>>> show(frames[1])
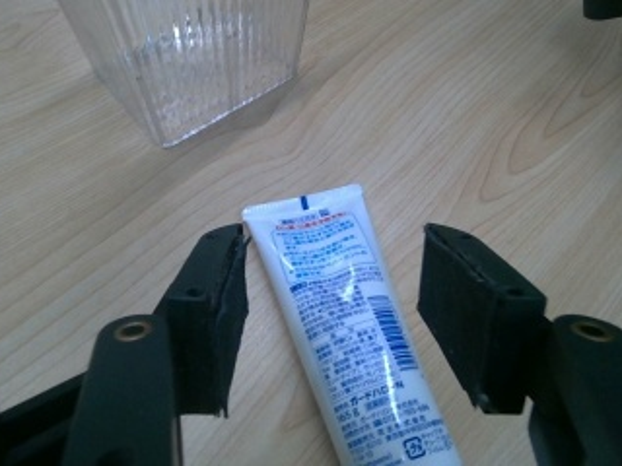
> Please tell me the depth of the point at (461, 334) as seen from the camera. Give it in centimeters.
approx. 8.5 cm
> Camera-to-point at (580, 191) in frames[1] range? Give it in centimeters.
approx. 24.2 cm
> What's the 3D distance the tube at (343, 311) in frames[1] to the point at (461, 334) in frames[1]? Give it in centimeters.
approx. 8.6 cm
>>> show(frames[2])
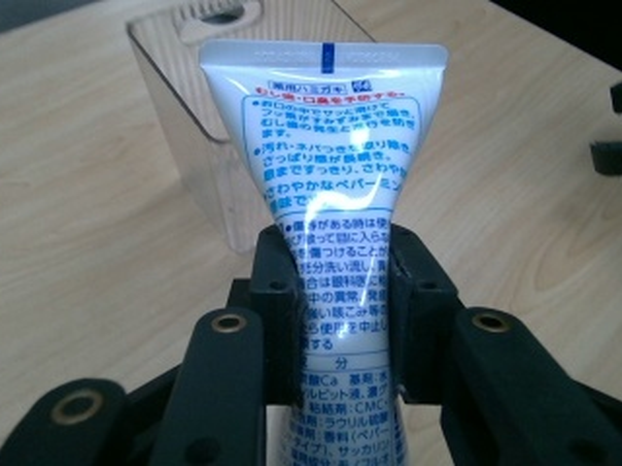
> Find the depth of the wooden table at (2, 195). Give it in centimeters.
approx. 28.1 cm
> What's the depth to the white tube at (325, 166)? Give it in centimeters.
approx. 9.3 cm
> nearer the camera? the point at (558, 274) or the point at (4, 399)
the point at (4, 399)
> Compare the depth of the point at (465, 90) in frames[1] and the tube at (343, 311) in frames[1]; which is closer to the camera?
the tube at (343, 311) in frames[1]
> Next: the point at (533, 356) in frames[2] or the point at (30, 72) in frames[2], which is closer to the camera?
the point at (533, 356) in frames[2]
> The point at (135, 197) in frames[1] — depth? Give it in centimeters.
approx. 21.0 cm
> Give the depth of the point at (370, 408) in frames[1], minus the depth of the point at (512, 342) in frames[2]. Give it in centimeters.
8.0 cm
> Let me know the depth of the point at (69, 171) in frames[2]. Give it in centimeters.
approx. 29.5 cm
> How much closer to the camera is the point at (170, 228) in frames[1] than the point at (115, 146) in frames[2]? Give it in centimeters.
10.7 cm
